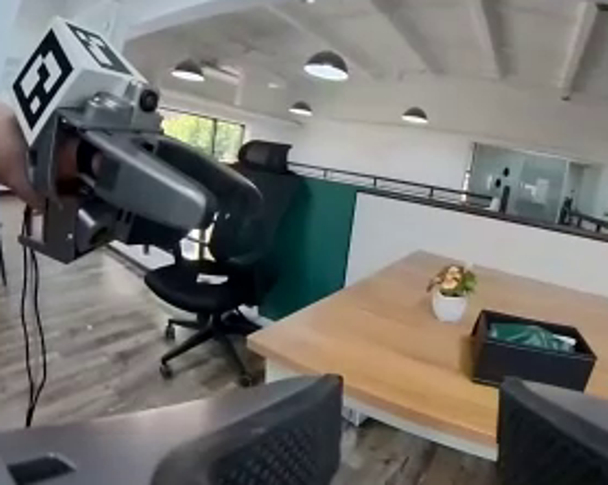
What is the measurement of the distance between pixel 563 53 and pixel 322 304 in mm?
5564

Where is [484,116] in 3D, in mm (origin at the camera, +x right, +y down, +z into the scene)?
(3219, -2380, 5218)

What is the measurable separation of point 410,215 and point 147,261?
248.3 cm

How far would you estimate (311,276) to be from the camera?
71.50 inches

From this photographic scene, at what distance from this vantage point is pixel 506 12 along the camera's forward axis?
3.26m

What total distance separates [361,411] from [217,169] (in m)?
0.45

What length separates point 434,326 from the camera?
713 millimetres

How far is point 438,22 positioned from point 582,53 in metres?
2.21

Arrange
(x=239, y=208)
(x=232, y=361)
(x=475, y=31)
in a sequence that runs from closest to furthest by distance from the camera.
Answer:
(x=239, y=208) → (x=232, y=361) → (x=475, y=31)

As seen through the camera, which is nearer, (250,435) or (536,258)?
(250,435)

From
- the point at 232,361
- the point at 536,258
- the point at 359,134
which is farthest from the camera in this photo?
the point at 359,134

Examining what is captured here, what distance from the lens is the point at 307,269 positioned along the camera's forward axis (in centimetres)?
183.0

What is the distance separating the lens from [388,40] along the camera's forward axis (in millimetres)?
4835

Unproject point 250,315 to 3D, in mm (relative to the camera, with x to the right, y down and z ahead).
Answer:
(-344, 456, 2166)

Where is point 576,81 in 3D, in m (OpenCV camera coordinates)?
(4.469, -2.842, 3.963)

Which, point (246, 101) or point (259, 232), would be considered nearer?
point (259, 232)

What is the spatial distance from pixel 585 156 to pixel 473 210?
17.146 feet

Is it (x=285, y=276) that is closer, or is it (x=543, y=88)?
(x=285, y=276)

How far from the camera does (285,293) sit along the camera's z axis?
6.403ft

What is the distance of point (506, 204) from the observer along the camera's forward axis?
526.6 cm

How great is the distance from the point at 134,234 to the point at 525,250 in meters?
1.34

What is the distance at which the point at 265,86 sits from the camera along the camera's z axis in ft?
20.60

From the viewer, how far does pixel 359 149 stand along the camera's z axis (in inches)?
258.11
